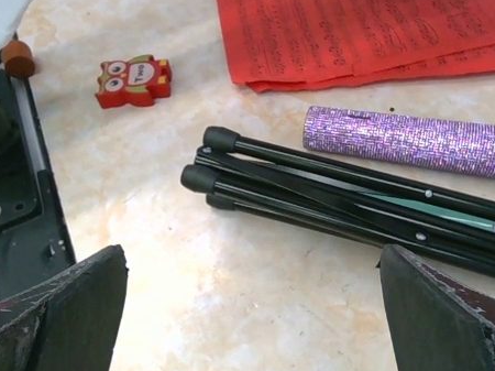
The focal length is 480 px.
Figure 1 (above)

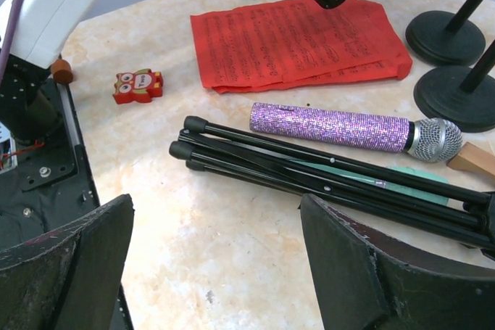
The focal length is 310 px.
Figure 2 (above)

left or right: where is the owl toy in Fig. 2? Left.
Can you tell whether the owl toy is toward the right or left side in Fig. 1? Left.
